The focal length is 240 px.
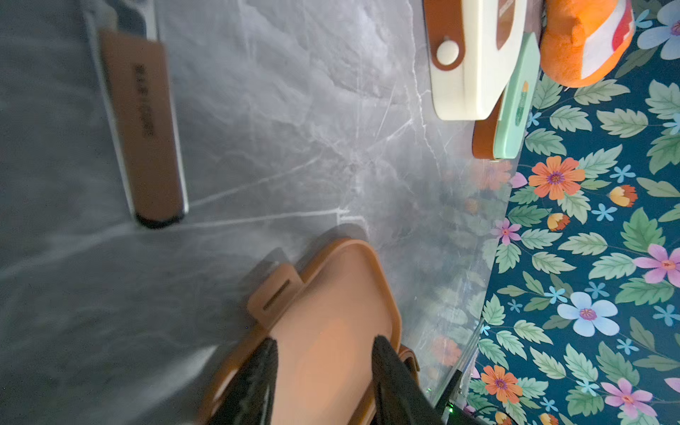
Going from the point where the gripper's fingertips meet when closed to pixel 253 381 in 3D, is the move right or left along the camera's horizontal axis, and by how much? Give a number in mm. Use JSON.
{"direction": "left", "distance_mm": 22}

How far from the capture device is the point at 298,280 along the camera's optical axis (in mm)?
100

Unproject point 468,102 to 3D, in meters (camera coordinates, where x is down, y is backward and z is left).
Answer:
(-0.065, -0.148, -0.088)

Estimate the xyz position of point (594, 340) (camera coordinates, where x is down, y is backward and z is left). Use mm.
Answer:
(247, -496, -558)

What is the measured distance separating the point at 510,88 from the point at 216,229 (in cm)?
27.5

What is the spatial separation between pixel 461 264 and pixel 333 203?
28.3 cm

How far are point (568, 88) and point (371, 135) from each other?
0.643m

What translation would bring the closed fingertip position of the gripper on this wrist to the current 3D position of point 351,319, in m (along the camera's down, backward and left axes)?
(0.008, -0.044, -0.013)

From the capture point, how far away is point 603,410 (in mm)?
496

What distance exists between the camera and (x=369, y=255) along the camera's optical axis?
0.445 feet

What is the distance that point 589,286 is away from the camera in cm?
49.6

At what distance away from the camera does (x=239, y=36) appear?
68 millimetres

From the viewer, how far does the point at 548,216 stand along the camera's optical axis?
0.531 metres

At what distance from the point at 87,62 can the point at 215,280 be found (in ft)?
0.192

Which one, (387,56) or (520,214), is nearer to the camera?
(387,56)

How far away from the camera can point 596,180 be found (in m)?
0.479

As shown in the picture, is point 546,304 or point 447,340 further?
point 546,304

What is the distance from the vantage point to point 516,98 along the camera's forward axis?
0.225 m

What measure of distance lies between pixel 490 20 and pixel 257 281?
0.175 metres

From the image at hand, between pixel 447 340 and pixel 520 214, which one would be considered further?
pixel 520 214

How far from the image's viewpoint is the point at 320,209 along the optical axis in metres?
0.105

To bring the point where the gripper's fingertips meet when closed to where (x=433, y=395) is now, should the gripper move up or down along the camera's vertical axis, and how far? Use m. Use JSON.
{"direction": "down", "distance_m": 0.209}

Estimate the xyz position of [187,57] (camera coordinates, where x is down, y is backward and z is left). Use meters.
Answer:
(-0.037, -0.060, 0.036)

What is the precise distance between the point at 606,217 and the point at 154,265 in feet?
2.391

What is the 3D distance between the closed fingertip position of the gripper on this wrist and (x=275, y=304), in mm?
27

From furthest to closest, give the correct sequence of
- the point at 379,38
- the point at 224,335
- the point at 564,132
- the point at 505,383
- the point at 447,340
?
the point at 505,383
the point at 564,132
the point at 447,340
the point at 379,38
the point at 224,335

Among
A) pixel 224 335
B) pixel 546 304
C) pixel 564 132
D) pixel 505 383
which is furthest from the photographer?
pixel 505 383
